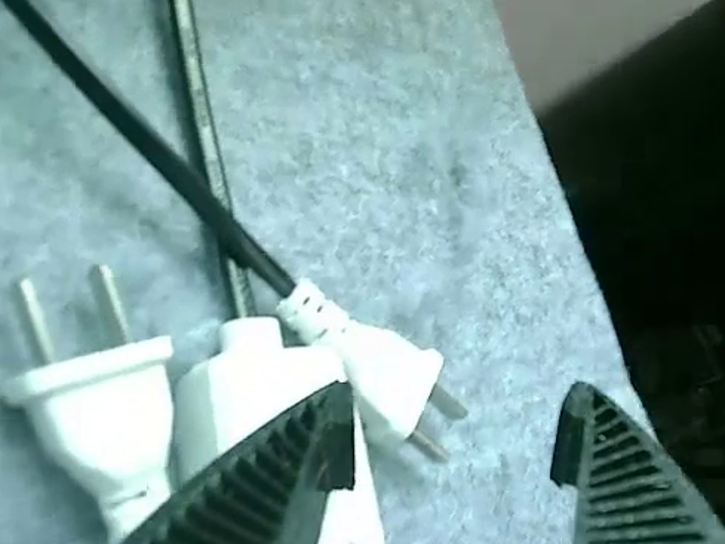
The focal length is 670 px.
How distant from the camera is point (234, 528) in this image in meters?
0.09

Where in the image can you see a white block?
(263,386)

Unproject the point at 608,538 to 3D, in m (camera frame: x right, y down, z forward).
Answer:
(0.032, 0.035, 0.086)

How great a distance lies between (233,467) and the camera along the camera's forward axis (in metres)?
0.10

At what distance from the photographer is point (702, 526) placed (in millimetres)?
86

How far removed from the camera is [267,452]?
10.5 cm

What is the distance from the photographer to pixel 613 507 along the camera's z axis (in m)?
0.09

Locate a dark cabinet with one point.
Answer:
[710,246]

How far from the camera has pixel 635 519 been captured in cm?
8.9

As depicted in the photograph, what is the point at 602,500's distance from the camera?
0.09 meters

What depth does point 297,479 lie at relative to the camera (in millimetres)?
103

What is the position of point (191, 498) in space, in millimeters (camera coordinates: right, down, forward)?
(-24, 32, 95)
